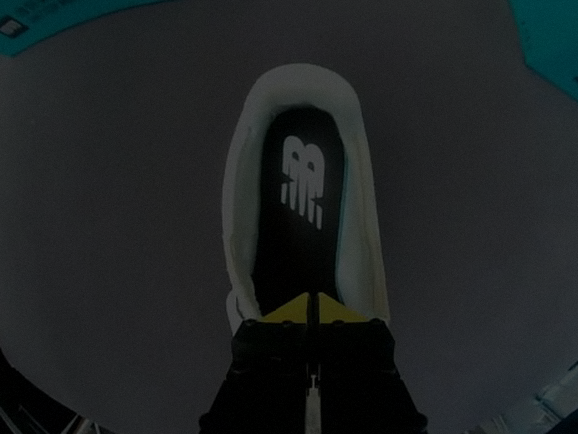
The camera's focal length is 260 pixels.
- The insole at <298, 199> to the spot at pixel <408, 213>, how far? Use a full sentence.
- Measured point to point, the insole at <298, 199> and the spot at pixel <408, 213> are 110 mm apart.
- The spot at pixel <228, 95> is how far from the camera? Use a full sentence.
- The z-distance from the camera to the spot at pixel <228, 95> is 196 mm.
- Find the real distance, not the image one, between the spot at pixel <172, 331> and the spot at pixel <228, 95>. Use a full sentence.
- A straight line from the spot at pixel <172, 331> to the spot at pixel <228, 95> would be 229 mm long.
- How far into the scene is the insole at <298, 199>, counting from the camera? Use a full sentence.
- The camera is separated from the insole at <298, 199> by 167 mm.
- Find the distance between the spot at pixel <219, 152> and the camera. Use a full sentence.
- The z-distance from the camera to the spot at pixel <219, 152> is 203 mm.
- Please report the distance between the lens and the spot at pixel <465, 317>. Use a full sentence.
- Seen from the camera, the spot at pixel <465, 317> lies at a depth of 237 mm.
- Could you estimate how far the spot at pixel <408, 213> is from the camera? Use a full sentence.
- The distance from the camera to the spot at pixel <408, 213> is 215 mm.
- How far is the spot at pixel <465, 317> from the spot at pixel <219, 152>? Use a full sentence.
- Going straight from the spot at pixel <465, 317> to the spot at pixel <219, 152> covers 312 mm.
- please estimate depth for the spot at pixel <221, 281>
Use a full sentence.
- The camera is separated from the spot at pixel <221, 281> by 221 mm.
